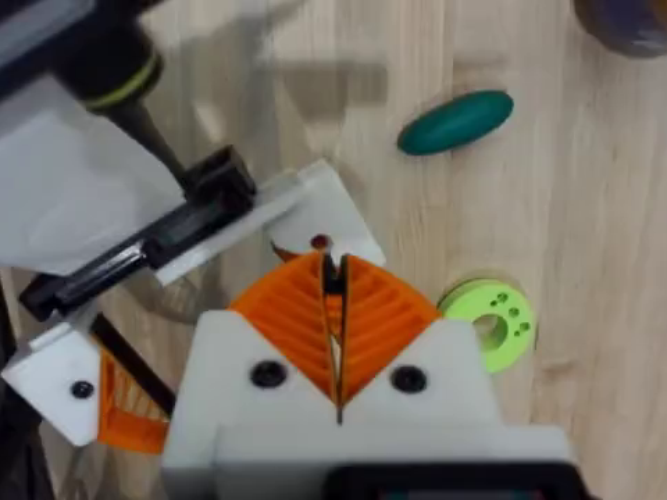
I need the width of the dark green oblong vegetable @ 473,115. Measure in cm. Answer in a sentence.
The width across the dark green oblong vegetable @ 473,115 works out to 3.2 cm.
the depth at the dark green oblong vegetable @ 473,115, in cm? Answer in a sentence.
Along the camera's viewing axis, the dark green oblong vegetable @ 473,115 is 37.5 cm out.
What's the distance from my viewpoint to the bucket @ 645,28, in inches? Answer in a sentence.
The distance from the camera to the bucket @ 645,28 is 13.6 in.
